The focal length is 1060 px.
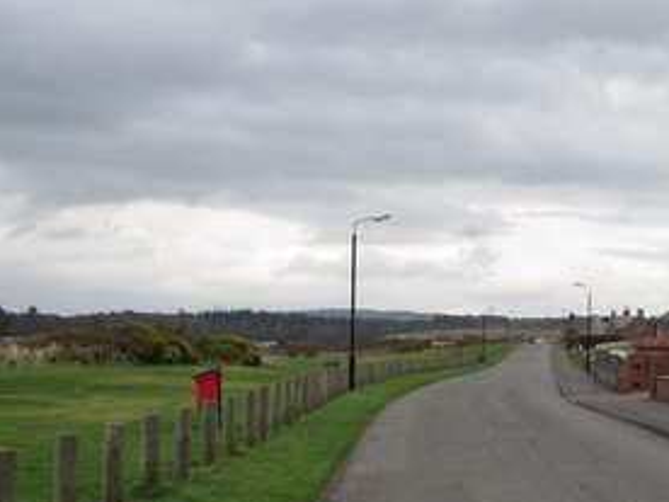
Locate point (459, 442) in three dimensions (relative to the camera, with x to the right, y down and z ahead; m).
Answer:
(2.36, 3.65, 19.83)

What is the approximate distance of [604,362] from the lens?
52600 millimetres

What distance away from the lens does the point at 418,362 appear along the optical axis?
68063mm

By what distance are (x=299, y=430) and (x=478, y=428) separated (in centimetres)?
415

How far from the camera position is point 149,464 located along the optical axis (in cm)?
1213

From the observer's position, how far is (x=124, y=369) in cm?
4688

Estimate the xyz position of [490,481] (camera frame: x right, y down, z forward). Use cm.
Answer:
(208, 309, 1385)

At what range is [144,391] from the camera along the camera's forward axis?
33986mm

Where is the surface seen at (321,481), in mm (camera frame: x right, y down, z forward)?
(-175, 3137, 14361)

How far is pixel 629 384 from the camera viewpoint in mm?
39957

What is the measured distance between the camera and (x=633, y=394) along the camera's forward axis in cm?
3815

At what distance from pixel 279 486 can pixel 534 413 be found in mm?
15975

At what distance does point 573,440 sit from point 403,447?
3.25m

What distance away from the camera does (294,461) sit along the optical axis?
16231 millimetres

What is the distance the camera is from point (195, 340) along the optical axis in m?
63.6
